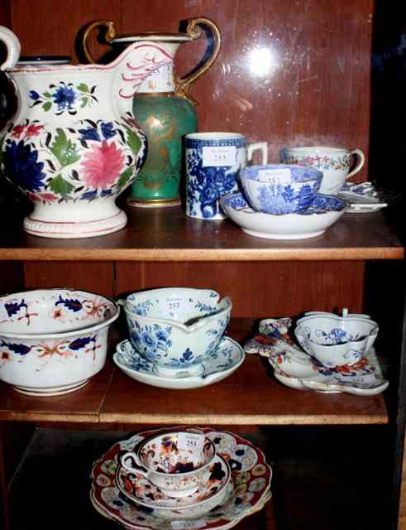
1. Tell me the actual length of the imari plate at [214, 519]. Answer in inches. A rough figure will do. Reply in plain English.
Judging from the image, the imari plate at [214, 519] is about 9 inches long.
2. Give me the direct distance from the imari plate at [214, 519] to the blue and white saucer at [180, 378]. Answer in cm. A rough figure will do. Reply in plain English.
Measured in 3D, the distance from the imari plate at [214, 519] to the blue and white saucer at [180, 378] is 19 centimeters.
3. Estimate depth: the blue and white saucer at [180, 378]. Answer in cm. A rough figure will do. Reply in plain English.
In this image, the depth of the blue and white saucer at [180, 378] is roughly 116 centimeters.
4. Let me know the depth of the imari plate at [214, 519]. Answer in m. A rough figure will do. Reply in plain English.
The imari plate at [214, 519] lies at roughly 1.21 meters from the camera.
